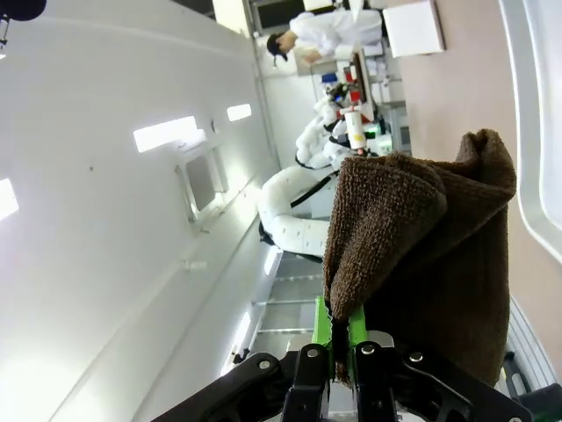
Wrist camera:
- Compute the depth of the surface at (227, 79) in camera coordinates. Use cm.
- Roughly 407.3 centimeters
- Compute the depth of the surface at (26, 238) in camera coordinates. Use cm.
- Roughly 127.4 centimeters
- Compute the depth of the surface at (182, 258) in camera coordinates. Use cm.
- Roughly 267.3 centimeters
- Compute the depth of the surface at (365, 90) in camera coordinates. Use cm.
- Roughly 204.4 centimeters
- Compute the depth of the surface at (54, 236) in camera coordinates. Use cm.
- Roughly 145.3 centimeters
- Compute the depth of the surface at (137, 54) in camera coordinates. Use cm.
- Roughly 225.2 centimeters
